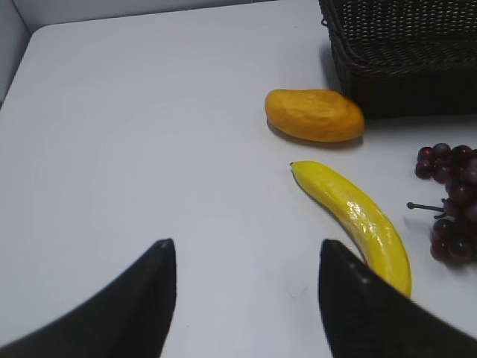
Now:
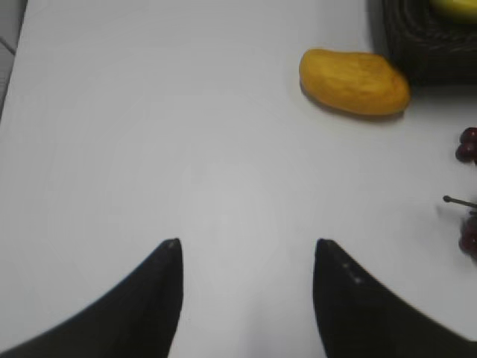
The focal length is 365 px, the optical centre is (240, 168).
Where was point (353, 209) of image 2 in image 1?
[325, 226]
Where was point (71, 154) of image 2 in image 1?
[43, 193]
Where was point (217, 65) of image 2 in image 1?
[188, 109]
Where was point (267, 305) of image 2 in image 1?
[245, 326]
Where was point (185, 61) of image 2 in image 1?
[158, 107]
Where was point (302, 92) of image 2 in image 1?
[270, 128]
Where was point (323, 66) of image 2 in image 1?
[284, 99]
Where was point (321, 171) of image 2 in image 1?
[291, 194]
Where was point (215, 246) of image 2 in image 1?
[190, 271]
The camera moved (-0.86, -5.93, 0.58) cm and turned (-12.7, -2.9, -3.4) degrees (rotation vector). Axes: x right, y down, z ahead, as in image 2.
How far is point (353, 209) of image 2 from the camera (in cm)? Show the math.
In image 1: (325, 226)
Lens distortion: small
Corrected for the turn = (325, 226) rotated by (12.7, 2.9, 3.4) degrees = (342, 150)
Parallax in y = 150 − 209 = -59 px
Pixels from centre = 150 − 168 = -18 px
Depth = (focal length × move down − pixels from centre × move ahead) ÷ parallax = (365 × (-5.93) − (-18) × 0.58) ÷ (-59) = (-2164.45 − (-10.44)) ÷ (-59) = -2154.01 ÷ (-59) = 36.5 cm
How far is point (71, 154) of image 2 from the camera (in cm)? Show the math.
In image 1: (43, 193)
Lens distortion: small
Corrected for the turn = (43, 193) rotated by (12.7, 2.9, 3.4) degrees = (65, 101)
Parallax in y = 101 − 154 = -53 px
Pixels from centre = 101 − 168 = -67 px
Depth = (focal length × move down − pixels from centre × move ahead) ÷ parallax = (365 × (-5.93) − (-67) × 0.58) ÷ (-53) = (-2164.45 − (-38.86)) ÷ (-53) = -2125.59 ÷ (-53) = 40.1 cm
